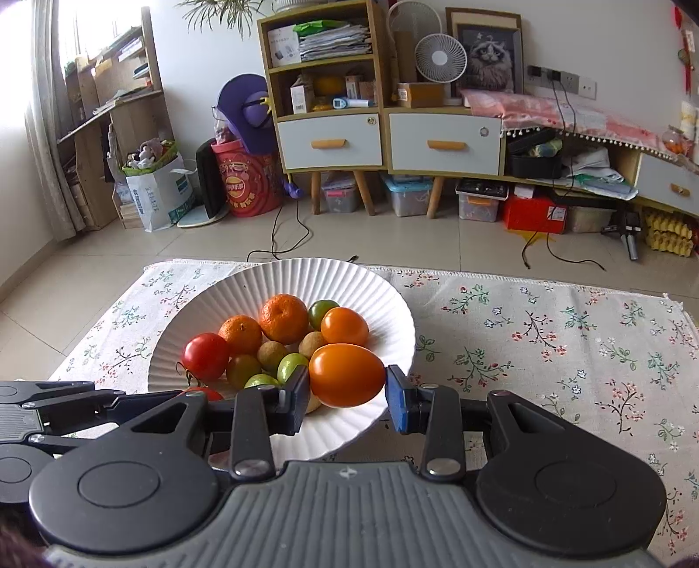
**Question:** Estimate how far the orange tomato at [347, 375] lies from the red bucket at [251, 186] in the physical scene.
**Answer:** A string stretched from the red bucket at [251, 186] to the orange tomato at [347, 375] would measure 127.2 centimeters.

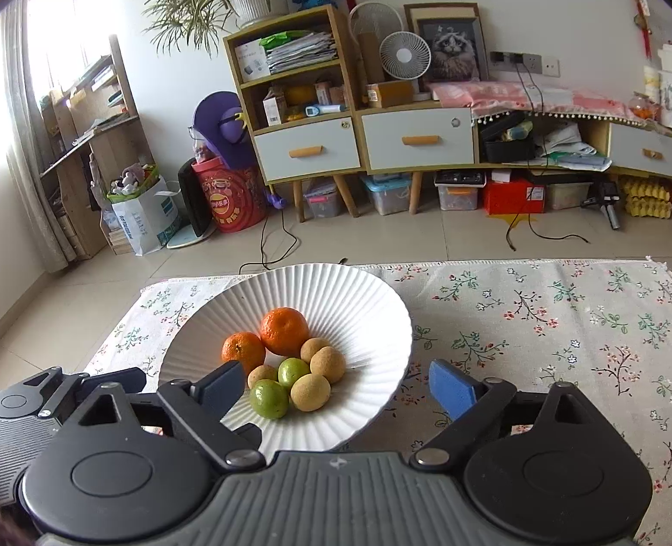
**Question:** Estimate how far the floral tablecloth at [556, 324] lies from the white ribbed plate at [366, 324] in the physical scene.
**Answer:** A string stretched from the white ribbed plate at [366, 324] to the floral tablecloth at [556, 324] would measure 17.6 centimeters.

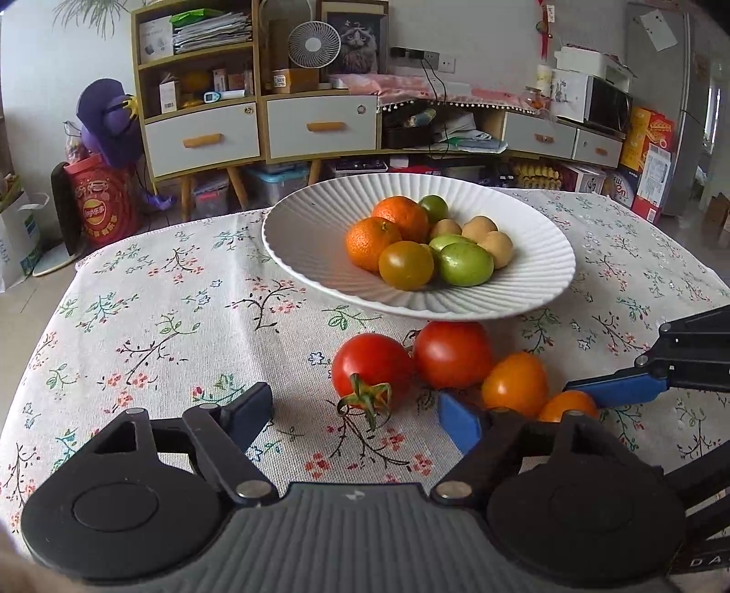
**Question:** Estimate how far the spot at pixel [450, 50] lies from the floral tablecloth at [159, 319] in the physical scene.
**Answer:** A string stretched from the floral tablecloth at [159, 319] to the spot at pixel [450, 50] would measure 154.0 centimeters.

